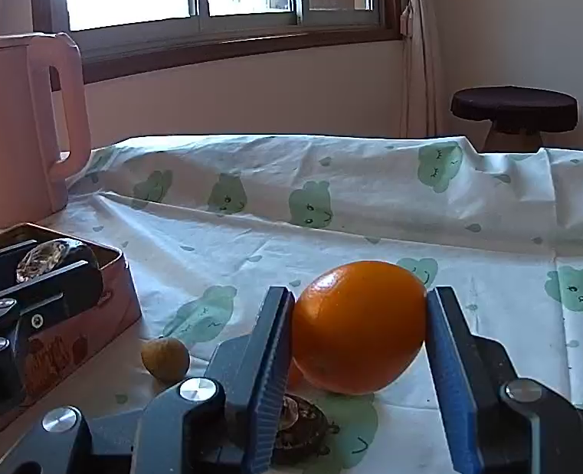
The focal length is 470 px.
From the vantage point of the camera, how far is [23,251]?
0.19m

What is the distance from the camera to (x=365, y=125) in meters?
2.19

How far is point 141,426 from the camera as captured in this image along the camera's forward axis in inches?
2.84

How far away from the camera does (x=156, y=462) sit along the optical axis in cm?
6.4

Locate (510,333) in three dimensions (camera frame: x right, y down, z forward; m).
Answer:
(0.130, 0.062, 0.260)

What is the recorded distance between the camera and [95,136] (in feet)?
4.16

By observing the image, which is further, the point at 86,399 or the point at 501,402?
the point at 86,399

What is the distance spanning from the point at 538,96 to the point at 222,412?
218.5 cm

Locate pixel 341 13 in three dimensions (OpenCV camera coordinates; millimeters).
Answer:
(212, -1027, 1987)

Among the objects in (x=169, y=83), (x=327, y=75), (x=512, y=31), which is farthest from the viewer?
(x=512, y=31)

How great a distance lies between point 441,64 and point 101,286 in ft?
8.42

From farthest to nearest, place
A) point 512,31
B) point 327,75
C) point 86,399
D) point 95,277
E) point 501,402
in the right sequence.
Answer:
point 512,31, point 327,75, point 86,399, point 95,277, point 501,402

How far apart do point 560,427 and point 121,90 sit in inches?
55.92

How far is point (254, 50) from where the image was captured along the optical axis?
1602mm

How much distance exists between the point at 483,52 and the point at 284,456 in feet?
8.25

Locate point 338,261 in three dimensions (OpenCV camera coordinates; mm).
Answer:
(37, 20, 371)

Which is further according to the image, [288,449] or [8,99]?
[8,99]

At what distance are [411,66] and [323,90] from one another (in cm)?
62.3

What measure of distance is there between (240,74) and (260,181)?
1253mm

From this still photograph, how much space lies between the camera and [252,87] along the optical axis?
65.03 inches

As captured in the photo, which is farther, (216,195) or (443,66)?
(443,66)

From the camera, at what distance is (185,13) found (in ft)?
4.80

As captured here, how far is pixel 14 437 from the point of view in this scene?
21.1cm
